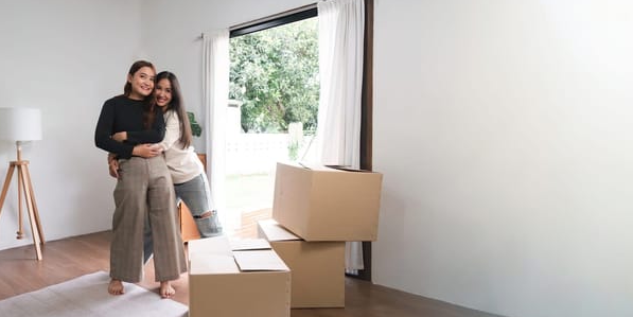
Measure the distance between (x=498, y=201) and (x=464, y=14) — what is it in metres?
1.06

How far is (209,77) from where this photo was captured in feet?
12.2

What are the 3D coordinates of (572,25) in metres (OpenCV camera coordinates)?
(1.22, -0.63, 1.97)

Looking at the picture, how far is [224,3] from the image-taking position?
3.65 m

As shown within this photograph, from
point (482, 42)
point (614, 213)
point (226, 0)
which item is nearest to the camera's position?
point (614, 213)

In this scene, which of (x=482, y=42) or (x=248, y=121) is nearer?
(x=482, y=42)

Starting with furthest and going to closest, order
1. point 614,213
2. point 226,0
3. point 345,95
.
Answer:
point 226,0 > point 345,95 > point 614,213

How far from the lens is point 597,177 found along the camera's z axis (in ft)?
6.37

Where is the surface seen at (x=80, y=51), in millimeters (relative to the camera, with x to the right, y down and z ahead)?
(-2207, -1000, 3862)

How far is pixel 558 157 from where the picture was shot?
2047 mm

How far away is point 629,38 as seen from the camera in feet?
6.01

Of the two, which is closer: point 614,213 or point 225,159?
point 614,213

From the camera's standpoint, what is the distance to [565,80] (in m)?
2.01

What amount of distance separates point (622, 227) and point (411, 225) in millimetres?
1056

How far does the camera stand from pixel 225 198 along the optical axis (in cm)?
373

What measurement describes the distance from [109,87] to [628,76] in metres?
4.13

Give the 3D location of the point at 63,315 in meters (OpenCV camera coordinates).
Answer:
(-1.36, 0.84, 2.23)

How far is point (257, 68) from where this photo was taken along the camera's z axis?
12.2 feet

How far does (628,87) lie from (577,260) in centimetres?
83

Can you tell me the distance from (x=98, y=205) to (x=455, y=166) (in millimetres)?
3453

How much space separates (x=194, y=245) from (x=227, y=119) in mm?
1880

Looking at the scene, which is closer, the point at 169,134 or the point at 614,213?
the point at 614,213

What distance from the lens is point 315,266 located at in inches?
92.8
